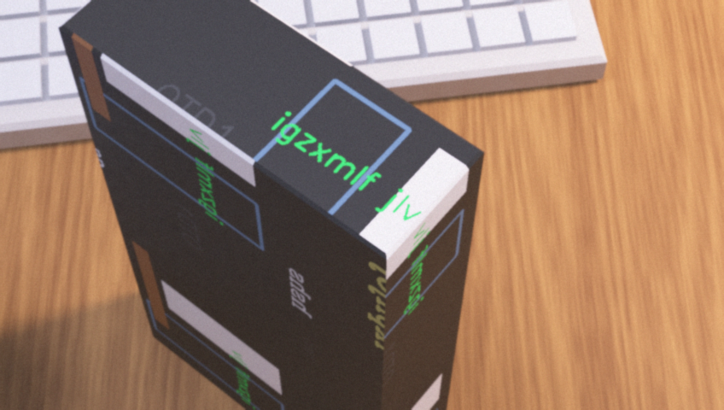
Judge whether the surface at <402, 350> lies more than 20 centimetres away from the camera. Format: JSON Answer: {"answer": true}
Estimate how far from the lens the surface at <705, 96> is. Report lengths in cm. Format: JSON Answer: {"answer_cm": 48.8}
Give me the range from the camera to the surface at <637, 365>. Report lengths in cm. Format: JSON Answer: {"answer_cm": 43.4}
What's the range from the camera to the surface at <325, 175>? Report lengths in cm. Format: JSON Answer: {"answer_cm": 27.9}
